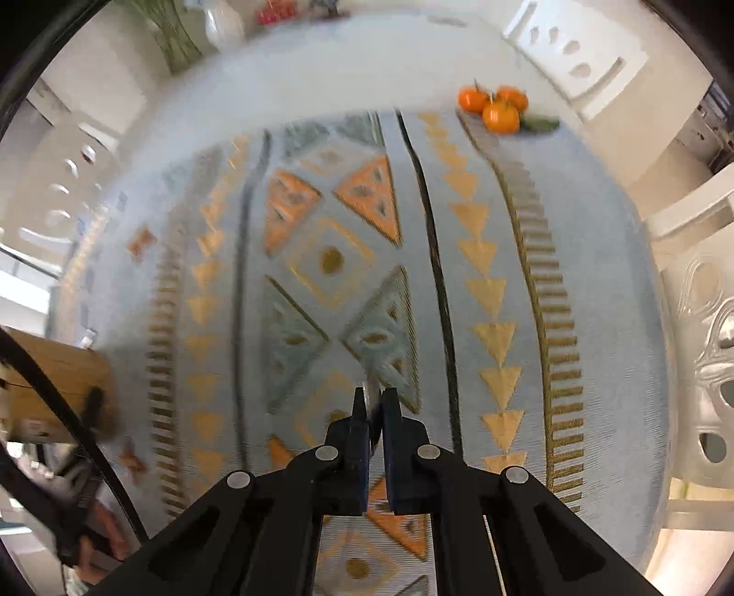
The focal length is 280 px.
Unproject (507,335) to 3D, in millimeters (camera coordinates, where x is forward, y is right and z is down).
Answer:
(152, 82, 6)

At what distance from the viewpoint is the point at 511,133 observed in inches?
7.51

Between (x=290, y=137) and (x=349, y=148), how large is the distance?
6.6 centimetres

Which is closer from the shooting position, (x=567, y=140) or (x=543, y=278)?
(x=543, y=278)

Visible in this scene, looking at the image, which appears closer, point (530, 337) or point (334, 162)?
point (530, 337)

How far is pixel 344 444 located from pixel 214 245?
0.177 meters

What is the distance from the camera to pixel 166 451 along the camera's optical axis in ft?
0.515

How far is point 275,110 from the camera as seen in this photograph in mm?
234

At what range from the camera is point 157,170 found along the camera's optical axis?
238 millimetres

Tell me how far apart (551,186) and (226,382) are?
0.908 feet

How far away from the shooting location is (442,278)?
6.41 inches

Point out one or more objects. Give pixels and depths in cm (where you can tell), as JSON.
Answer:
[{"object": "thin silver utensil", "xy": [373, 403]}, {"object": "patterned tablecloth", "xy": [330, 261], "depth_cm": 17.2}, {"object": "holder", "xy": [55, 371]}, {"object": "white vase", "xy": [225, 22]}]

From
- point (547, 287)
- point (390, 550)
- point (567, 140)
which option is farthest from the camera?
point (567, 140)

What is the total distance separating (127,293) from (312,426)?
0.211 m

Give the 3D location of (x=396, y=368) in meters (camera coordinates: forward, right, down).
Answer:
(0.155, 0.016, 0.025)

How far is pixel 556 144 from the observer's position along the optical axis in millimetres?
181

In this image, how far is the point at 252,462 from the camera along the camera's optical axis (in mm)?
152

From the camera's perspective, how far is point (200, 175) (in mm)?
219
